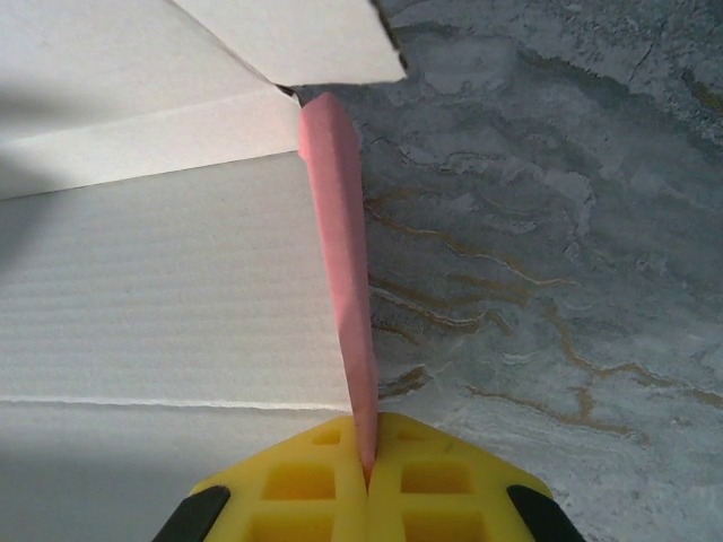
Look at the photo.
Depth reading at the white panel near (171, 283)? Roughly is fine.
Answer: 13 centimeters.
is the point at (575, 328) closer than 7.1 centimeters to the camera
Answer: No.
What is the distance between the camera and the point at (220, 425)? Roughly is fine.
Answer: 13 centimeters.
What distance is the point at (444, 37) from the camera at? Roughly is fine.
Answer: 12 centimeters.
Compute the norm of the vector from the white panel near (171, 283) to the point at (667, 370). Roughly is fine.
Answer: 14 centimeters.
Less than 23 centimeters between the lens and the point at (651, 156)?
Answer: Yes.
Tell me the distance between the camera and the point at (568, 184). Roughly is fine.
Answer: 12 centimeters.
